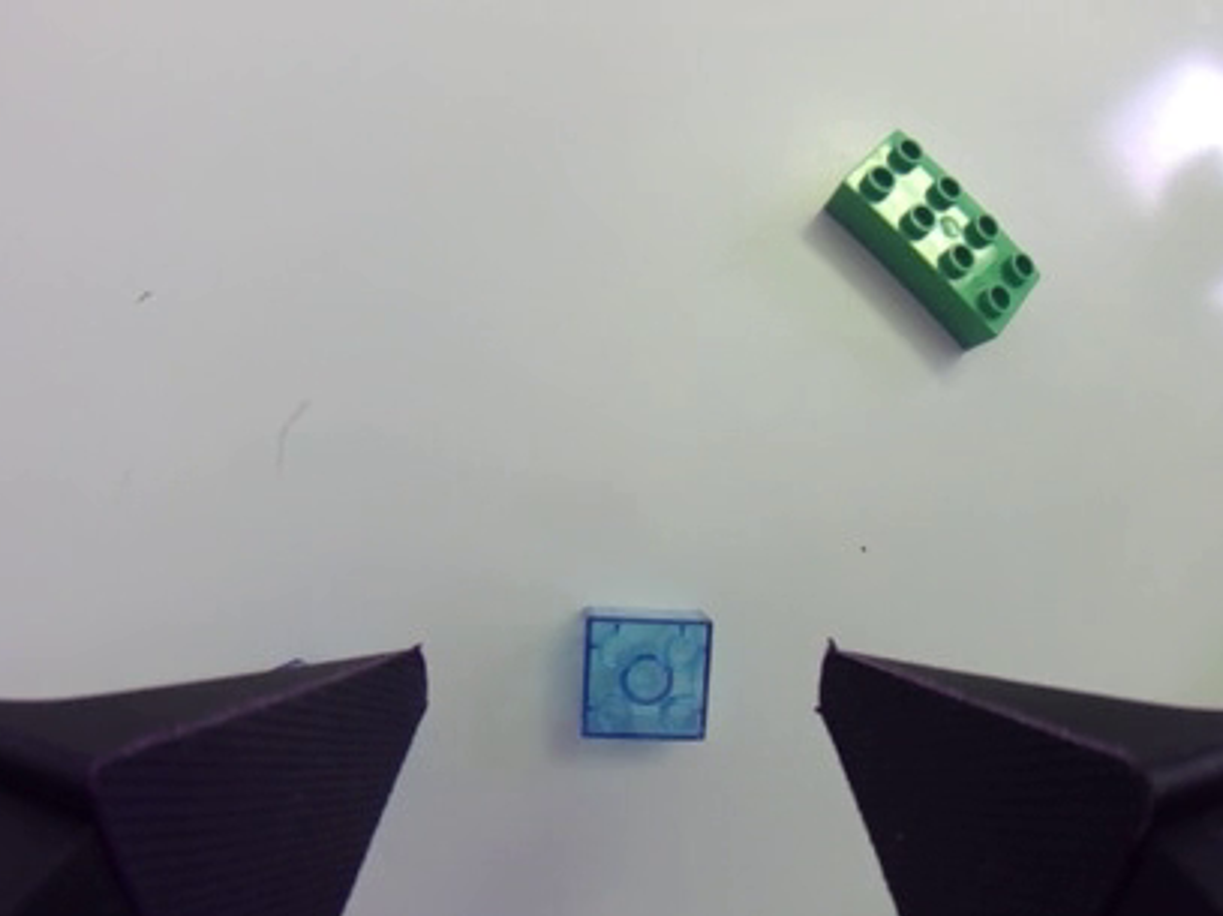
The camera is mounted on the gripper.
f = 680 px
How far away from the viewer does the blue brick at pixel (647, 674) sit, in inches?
6.4 in
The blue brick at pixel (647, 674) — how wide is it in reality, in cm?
3.0 cm
